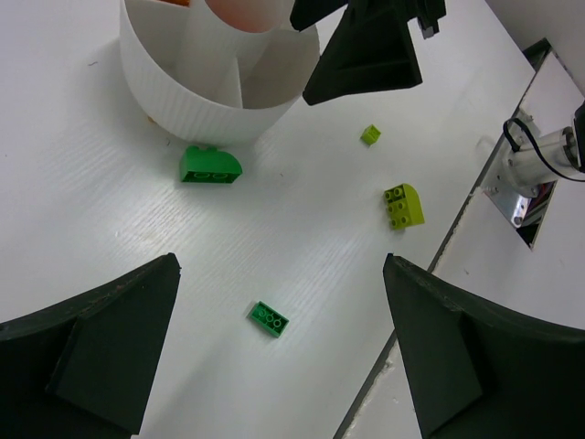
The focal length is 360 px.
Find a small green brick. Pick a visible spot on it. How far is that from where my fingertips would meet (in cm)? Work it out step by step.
Where the fingertips would meet: at (279, 264), depth ≈ 14.9 cm
Small green brick: at (262, 315), depth ≈ 31.4 cm
Forward = object depth - fingertip depth = 31.4 - 14.9 = 16.5 cm
Right of the fingertips ≈ -2.2 cm
Down from the fingertips ≈ 6.5 cm
Total distance = √(forward² + right² + down²) = √(16.5² + (-2.2)² + 6.5²) = 17.9 cm
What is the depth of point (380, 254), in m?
0.40
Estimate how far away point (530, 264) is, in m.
0.51
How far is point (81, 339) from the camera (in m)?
0.08
